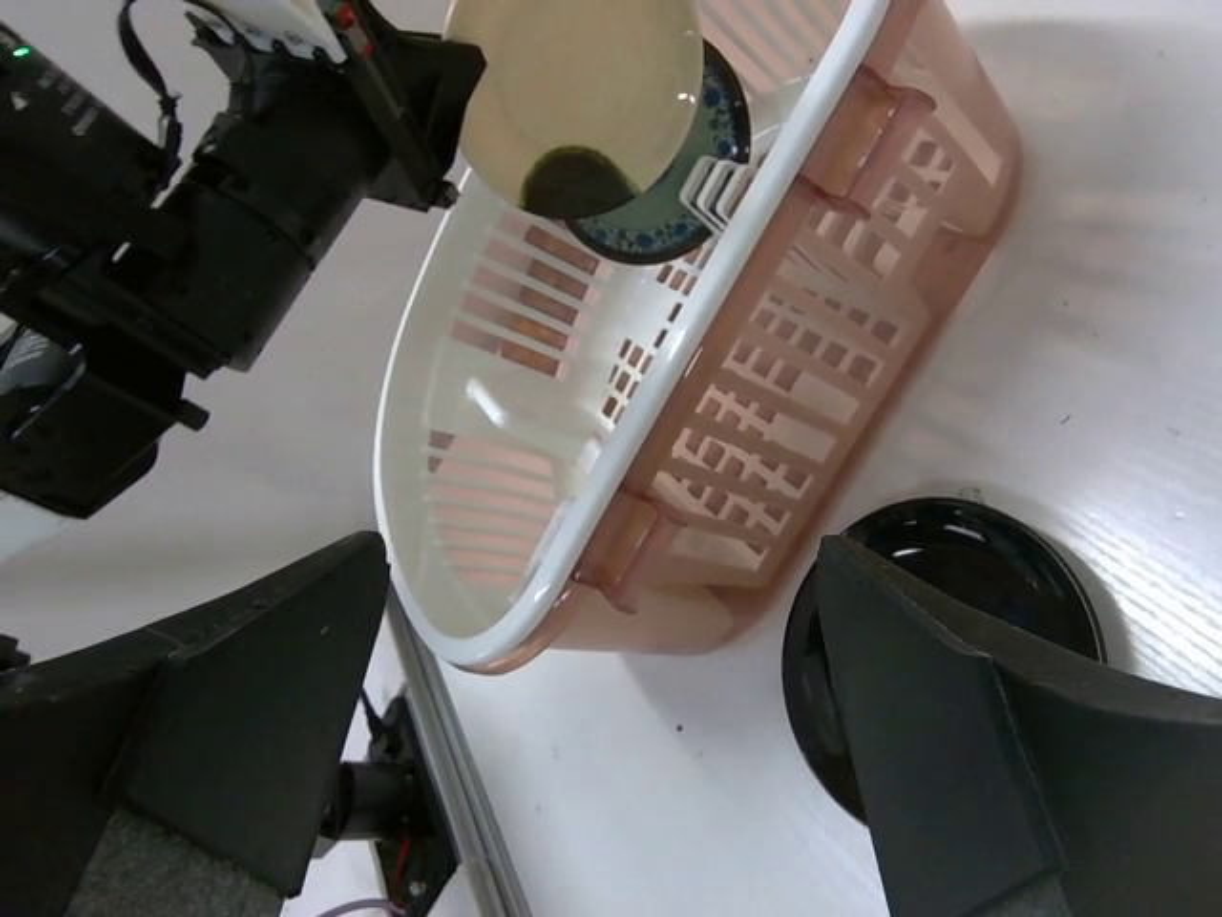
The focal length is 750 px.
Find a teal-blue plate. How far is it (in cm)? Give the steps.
Pixel: (652, 230)
Endpoints: (613, 260), (743, 93)
Size in the image = √((743 − 613)² + (260 − 93)²) = 212 px
Actual size ≈ 14.0 cm
Distance from the camera = focal length × actual size / size in the image = 750 × 14.0 / 212 = 49.5 cm
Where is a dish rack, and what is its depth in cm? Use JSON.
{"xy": [617, 447], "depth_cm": 29.3}
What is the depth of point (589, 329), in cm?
60.4
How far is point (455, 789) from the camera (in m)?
0.604
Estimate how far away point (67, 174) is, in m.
0.232
